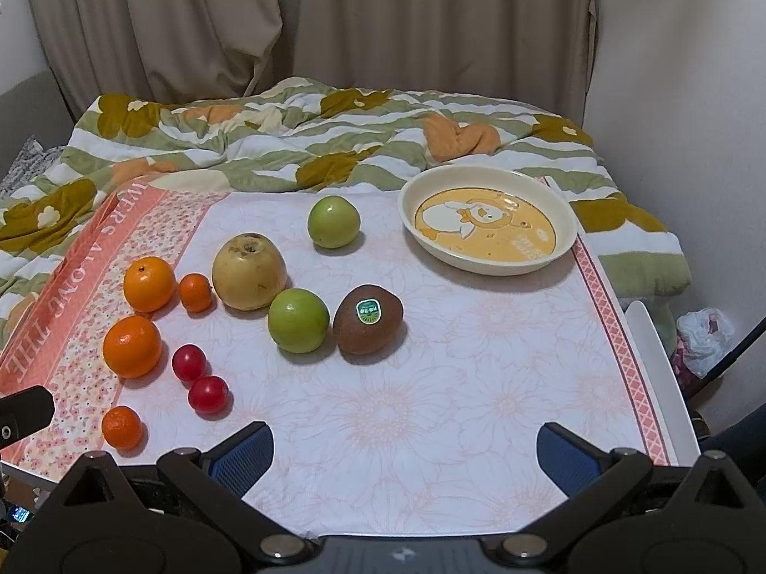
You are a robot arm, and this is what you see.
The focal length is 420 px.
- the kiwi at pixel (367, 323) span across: 5.1 centimeters
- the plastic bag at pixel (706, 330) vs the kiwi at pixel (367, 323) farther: the plastic bag
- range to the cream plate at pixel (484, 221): 46.6 centimeters
